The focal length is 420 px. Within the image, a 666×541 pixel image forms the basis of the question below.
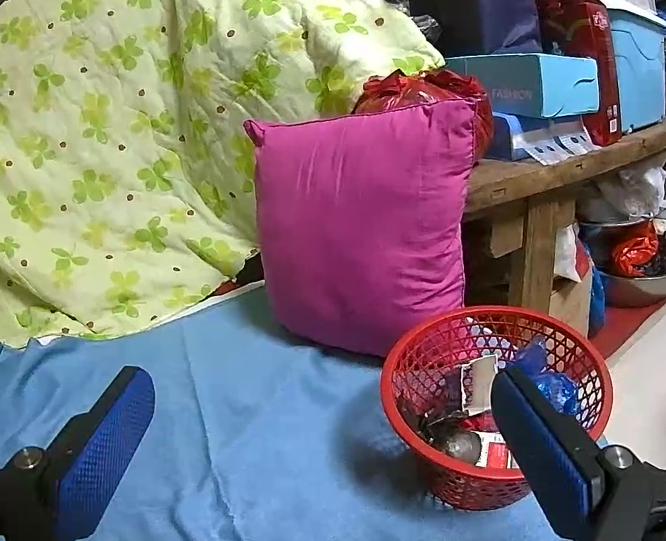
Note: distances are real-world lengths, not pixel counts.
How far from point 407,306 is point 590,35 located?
26.26 inches

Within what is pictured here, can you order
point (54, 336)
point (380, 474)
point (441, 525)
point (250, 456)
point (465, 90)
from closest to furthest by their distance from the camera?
point (441, 525) < point (380, 474) < point (250, 456) < point (465, 90) < point (54, 336)

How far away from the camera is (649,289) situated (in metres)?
1.11

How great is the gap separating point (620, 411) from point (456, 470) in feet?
2.93

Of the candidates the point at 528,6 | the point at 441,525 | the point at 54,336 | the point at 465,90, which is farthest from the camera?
the point at 54,336

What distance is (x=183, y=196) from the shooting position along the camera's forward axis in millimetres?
1069

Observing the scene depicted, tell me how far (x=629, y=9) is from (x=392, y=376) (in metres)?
0.99

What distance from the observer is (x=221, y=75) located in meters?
0.82

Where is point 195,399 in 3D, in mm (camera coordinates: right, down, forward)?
(-218, 208, 615)

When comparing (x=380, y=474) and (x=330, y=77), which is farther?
(x=330, y=77)

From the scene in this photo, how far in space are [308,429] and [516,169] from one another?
1.633ft

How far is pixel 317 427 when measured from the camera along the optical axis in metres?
0.53

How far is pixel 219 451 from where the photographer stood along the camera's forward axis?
19.68 inches

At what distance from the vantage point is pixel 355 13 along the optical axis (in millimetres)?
725

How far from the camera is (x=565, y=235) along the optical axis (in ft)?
2.67

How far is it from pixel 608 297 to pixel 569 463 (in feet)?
4.66

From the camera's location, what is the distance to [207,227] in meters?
1.06

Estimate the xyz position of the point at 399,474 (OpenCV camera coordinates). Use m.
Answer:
(0.079, 0.238, 0.438)

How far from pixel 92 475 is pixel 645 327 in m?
1.51

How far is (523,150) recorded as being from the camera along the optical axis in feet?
2.10

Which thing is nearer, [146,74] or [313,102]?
[313,102]

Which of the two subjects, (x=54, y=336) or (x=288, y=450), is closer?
(x=288, y=450)

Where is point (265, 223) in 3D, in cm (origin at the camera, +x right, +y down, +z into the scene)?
(-10.6, -7.3, 64.4)
